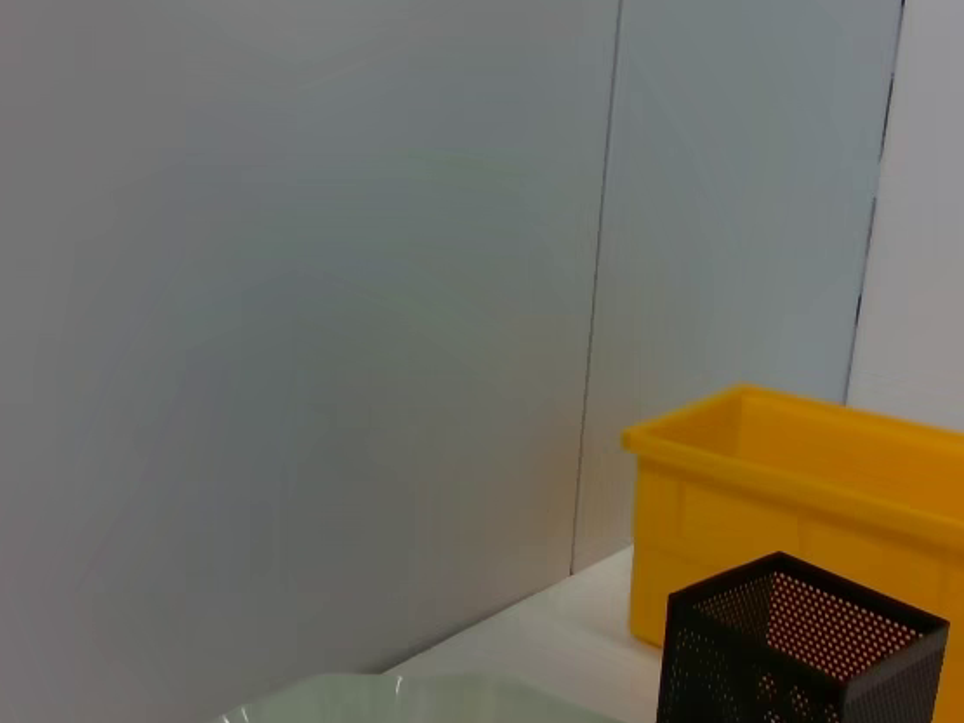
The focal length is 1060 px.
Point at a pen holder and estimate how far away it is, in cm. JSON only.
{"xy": [799, 666], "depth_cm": 35.6}
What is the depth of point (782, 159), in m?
0.757
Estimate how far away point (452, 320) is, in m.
0.531
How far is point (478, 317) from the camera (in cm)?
54.5
